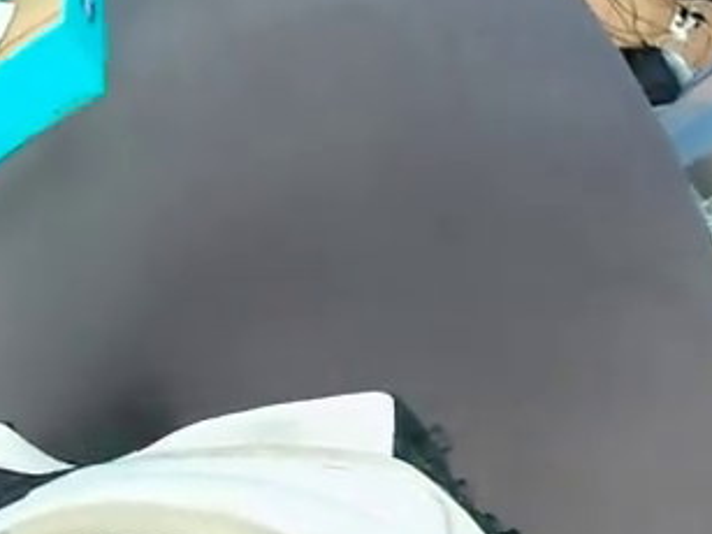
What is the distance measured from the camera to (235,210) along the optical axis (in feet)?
1.586

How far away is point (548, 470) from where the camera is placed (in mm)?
428

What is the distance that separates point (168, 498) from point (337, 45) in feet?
1.811

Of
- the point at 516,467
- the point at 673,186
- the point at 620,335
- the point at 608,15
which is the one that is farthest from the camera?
the point at 608,15

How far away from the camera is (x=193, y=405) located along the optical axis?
1.422ft

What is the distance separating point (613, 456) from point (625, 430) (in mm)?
31

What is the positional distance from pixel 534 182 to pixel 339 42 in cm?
28.2

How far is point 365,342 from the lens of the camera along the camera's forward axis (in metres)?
0.455

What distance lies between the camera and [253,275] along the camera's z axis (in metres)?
0.467

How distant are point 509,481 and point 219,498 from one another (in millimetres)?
421

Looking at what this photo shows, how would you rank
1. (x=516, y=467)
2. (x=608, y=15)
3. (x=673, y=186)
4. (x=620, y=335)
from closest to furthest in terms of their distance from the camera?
(x=516, y=467), (x=620, y=335), (x=673, y=186), (x=608, y=15)

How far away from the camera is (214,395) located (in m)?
0.436

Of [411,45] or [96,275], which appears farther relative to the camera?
[411,45]

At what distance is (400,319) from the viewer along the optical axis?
0.462 m

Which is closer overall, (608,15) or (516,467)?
(516,467)

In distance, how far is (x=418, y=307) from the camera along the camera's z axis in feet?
1.529

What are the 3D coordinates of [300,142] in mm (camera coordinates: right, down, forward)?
(-63, -130, 506)

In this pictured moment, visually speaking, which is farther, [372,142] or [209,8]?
[209,8]

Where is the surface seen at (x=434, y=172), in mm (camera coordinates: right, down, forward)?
(78, -99, 504)

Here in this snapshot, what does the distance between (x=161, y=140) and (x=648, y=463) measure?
2.108 feet

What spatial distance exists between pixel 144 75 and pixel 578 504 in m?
0.688

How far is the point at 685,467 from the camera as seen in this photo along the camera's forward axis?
431 mm

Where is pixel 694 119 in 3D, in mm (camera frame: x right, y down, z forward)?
(616, -324, 759)
